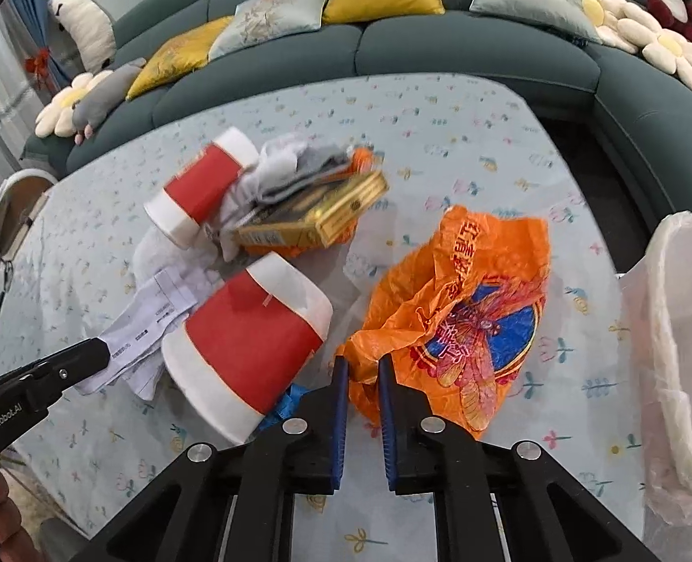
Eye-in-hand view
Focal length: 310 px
**Question:** distance camera the surface at [532, 385]
**Answer:** 13.8cm

**Question:** Say the depth of the surface at [465, 401].
**Answer:** 12.3cm

**Question:** From where the camera sits, does the surface at [102, 296] lie nearer than the surface at [263, 413]?
**Answer:** no

**Question:** Give the depth of the surface at [498, 115] relative to the camera.
**Answer:** 27.1cm

